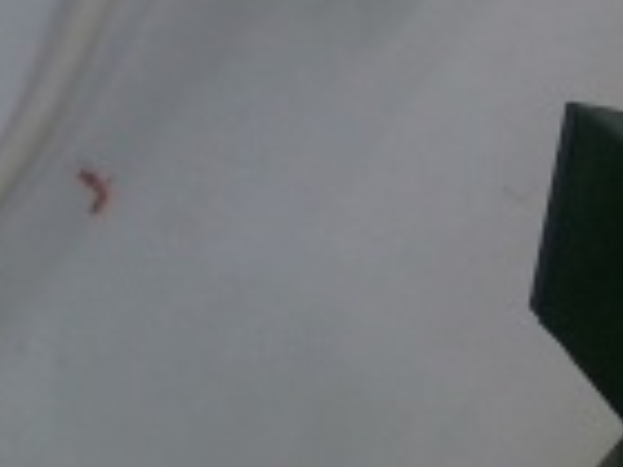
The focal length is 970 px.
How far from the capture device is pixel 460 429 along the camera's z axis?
10.26 inches

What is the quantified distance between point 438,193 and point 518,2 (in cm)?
4.9

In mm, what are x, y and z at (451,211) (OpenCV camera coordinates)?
(32, -6, 247)

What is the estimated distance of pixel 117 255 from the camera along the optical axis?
0.767 feet

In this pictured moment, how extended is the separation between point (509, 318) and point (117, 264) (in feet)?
0.319

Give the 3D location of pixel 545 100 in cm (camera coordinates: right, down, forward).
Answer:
(5.4, -3.2, 24.5)

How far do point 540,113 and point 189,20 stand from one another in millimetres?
87

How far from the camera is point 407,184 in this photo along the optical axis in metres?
0.243

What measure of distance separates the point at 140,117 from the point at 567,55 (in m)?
0.102

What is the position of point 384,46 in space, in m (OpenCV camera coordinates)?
(0.016, -0.044, 0.235)

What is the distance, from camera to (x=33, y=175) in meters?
0.225

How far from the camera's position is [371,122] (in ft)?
0.782

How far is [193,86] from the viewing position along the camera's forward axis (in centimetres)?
22.8

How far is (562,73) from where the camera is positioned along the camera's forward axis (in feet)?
0.803

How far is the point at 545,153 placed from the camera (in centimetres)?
24.8

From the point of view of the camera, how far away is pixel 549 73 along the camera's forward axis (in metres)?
0.244

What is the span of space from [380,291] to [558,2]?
80 mm

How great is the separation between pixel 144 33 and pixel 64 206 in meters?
0.046
